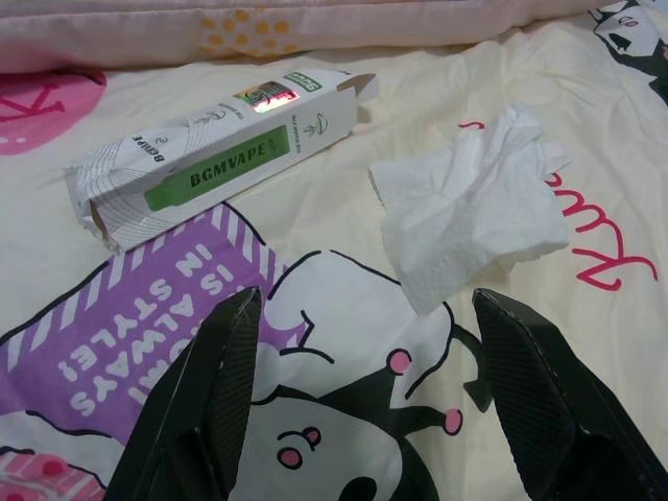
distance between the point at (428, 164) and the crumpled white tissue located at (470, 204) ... 5.7 centimetres.
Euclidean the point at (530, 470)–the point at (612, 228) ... 20.3 centimetres.
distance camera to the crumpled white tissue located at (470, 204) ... 18.5 centimetres.
